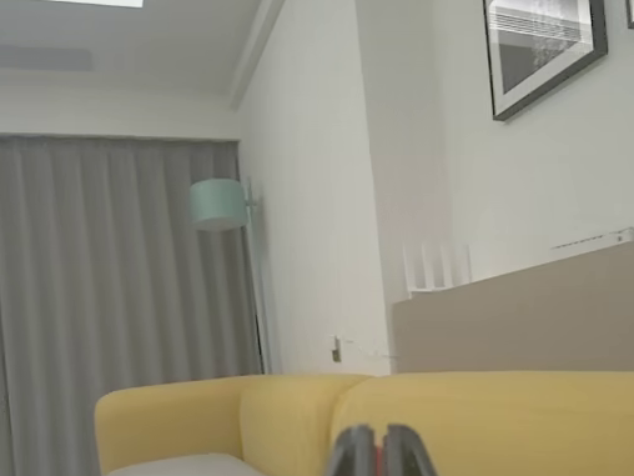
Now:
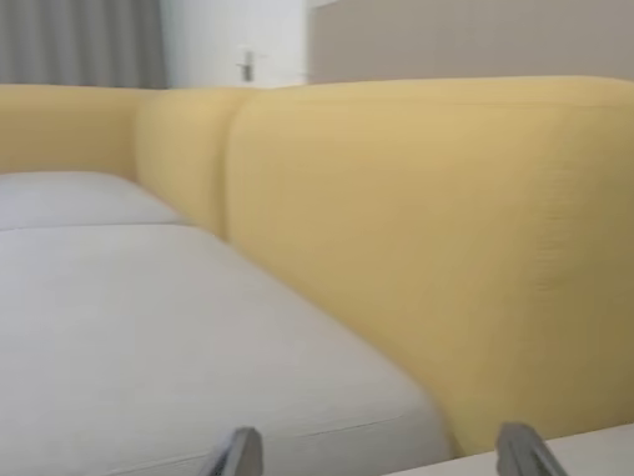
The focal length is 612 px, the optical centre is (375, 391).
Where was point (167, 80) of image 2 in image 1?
[265, 362]
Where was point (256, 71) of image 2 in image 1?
[343, 354]
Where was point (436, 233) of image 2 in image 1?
out of view
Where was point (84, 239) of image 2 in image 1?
out of view
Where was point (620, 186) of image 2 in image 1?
out of view
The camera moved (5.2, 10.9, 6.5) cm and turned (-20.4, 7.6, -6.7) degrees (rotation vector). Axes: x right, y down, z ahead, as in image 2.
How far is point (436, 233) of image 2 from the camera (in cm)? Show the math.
In image 1: out of view, so can't triangulate
Depth ~ 72.6 cm
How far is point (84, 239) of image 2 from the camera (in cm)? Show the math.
In image 1: out of view, so can't triangulate
Depth ~ 122.4 cm
